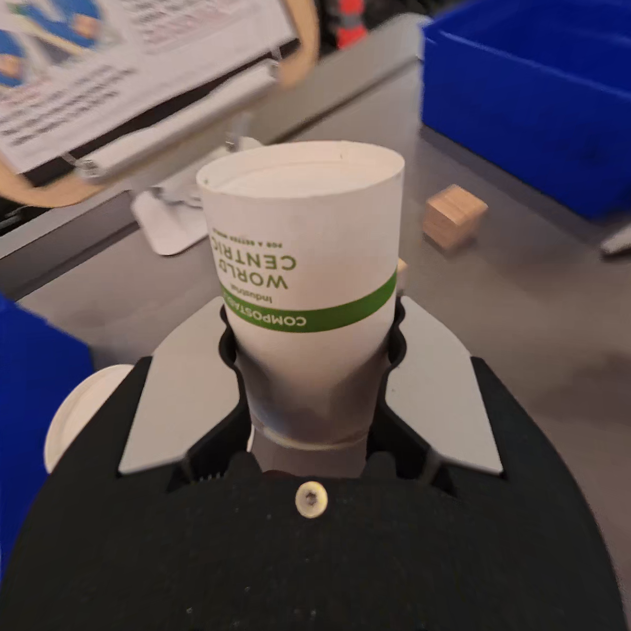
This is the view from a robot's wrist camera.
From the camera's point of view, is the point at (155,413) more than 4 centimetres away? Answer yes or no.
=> Yes
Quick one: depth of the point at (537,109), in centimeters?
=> Looks like 25.2 centimetres.
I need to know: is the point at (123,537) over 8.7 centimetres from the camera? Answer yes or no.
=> No
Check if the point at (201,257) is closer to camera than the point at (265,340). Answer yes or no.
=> No
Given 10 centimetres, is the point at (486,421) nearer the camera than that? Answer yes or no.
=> Yes
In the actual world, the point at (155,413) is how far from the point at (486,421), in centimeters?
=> Around 8.5 centimetres.
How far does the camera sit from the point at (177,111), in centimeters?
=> Somewhere near 24.2 centimetres.
